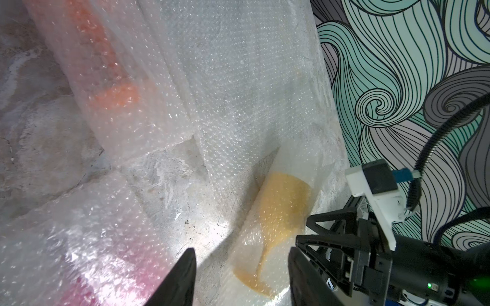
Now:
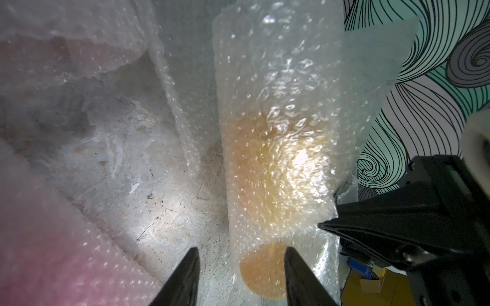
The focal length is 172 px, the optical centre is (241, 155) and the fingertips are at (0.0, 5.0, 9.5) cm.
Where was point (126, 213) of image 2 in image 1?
[171, 233]
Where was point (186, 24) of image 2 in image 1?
[213, 113]
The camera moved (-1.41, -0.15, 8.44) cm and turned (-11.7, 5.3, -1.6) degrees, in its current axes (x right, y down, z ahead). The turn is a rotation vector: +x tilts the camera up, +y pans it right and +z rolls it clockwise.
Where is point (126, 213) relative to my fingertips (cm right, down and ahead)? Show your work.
In image 1: (171, 233)
Lens distortion: small
With the camera's turn undone = (171, 233) rotated by (11.7, -5.3, 1.6) degrees = (156, 194)
Disparity in x = 156 - 126 = 30 px
Pixels from centre = 156 - 241 = -85 px
Depth = (focal length · move right - pixels from centre · move ahead) / disparity = (172 · (-1.41) - (-85) · 8.44) / 30 = (-242.52 - (-717.4)) / 30 = 474.88 / 30 = 15.8 cm
Right of the camera ≈ -10.6 cm
Down from the camera ≈ 5.0 cm
Offset = (right, down, depth) - fingertips = (-10.6, 5.0, 15.8) - (0.0, 5.0, 9.5) = (-10.6, 0.0, 6.3) cm
Between the fingers? no
